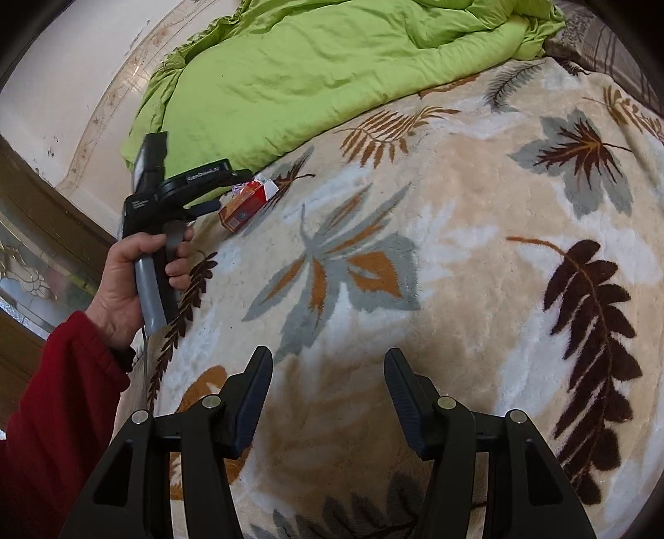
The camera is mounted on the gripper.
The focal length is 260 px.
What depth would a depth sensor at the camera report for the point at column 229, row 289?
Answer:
25.6cm
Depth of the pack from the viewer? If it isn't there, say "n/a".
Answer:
31.4cm
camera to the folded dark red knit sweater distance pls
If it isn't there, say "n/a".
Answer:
n/a
